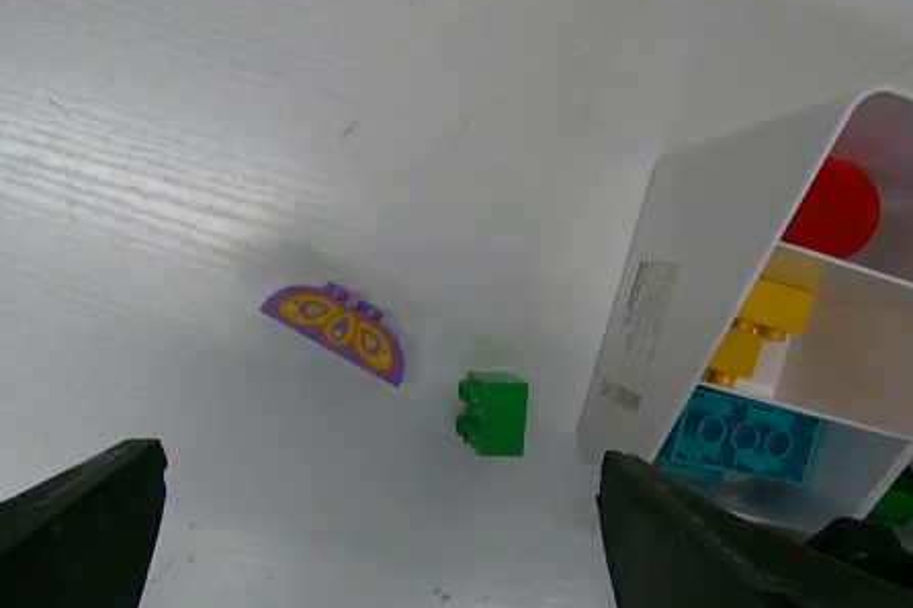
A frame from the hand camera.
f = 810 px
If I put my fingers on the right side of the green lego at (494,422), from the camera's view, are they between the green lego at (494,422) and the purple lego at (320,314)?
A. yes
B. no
B
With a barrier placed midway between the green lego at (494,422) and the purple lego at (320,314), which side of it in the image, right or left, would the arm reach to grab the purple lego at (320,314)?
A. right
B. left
B
